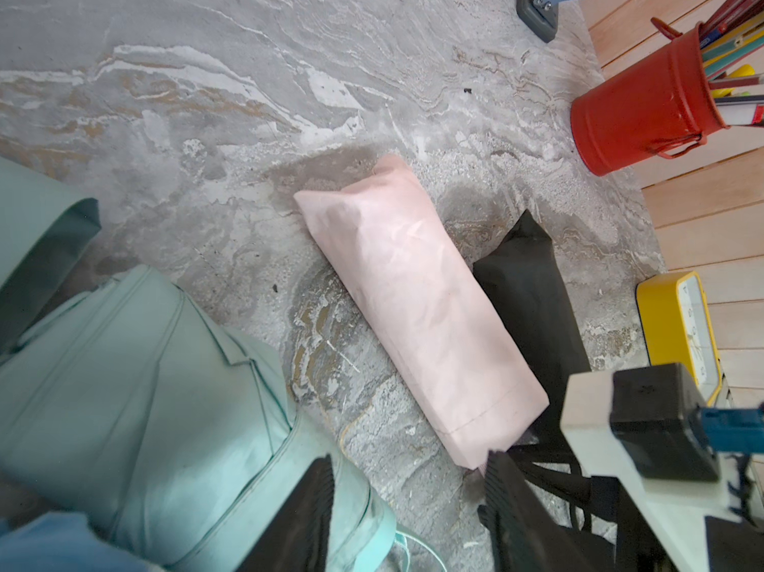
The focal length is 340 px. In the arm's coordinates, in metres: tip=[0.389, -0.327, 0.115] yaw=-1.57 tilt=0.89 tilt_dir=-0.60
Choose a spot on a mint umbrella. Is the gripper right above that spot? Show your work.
Mint umbrella: pixel (132, 384)
Where the gripper would land: (325, 431)
Error right in the image ≈ -0.068 m
Error up in the image ≈ 0.021 m
Image right, in the arm's axes = (cos(yaw), sin(yaw)) = (cos(-1.57), sin(-1.57)) = (0.001, -1.000)
Image up, in the arm's axes = (-sin(yaw), cos(yaw)) = (1.000, 0.001)
Move = error right × image right + error up × image up = -0.068 × (0.001, -1.000) + 0.021 × (1.000, 0.001) = (0.021, 0.068) m
Goal = tip + move = (0.389, -0.327) + (0.021, 0.068) = (0.410, -0.259) m
Distance to move = √(0.021² + 0.068²) = 0.071 m
Lined up (within 0.02 m)? 0.071 ≥ 0.02, so no
